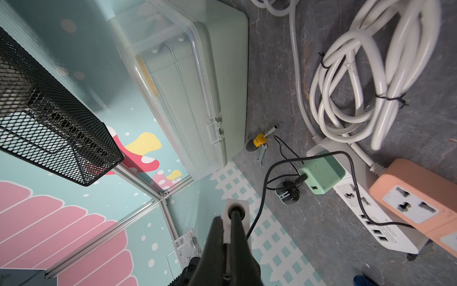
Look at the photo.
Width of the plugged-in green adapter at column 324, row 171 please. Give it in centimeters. 5.1 cm
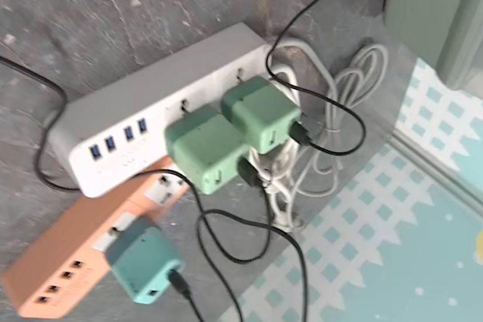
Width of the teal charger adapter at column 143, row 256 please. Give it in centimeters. 5.1 cm
